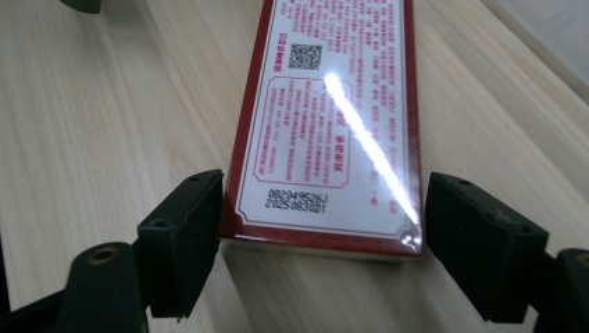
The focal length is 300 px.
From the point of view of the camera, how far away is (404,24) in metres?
0.115

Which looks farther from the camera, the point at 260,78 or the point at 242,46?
the point at 242,46

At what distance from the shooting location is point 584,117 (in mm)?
120

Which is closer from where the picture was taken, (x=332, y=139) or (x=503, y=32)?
(x=332, y=139)

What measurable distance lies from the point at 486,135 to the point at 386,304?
0.252ft

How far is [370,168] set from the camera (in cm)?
10.1

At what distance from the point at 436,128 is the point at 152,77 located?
12.6 cm

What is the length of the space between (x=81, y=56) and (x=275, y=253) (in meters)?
0.133

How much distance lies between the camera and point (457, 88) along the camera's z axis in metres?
0.128

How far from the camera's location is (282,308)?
100mm

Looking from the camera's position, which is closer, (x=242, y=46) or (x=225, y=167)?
(x=225, y=167)

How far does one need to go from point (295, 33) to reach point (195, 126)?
0.056m

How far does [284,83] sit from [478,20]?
0.331 ft

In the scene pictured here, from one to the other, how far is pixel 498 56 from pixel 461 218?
0.326 feet

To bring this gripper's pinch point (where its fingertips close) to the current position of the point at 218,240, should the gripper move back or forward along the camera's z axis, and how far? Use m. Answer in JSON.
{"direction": "back", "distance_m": 0.025}

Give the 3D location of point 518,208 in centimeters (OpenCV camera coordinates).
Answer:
(8.1, 1.5, 10.8)

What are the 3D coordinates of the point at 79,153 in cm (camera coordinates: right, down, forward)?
(-8.9, -0.5, 12.5)

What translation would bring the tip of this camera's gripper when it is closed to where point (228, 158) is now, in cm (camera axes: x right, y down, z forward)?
(-3.5, -1.0, 0.8)

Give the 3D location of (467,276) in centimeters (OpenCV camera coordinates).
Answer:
(4.1, 2.6, 7.1)

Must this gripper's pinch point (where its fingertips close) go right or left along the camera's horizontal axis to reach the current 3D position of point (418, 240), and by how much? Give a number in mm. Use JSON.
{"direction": "right", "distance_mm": 24}

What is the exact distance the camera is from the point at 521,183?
0.112 meters

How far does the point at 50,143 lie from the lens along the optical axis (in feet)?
0.417

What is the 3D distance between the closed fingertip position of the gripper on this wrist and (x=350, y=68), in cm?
4.6

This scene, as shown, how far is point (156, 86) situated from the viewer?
136 mm

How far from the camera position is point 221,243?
109 mm
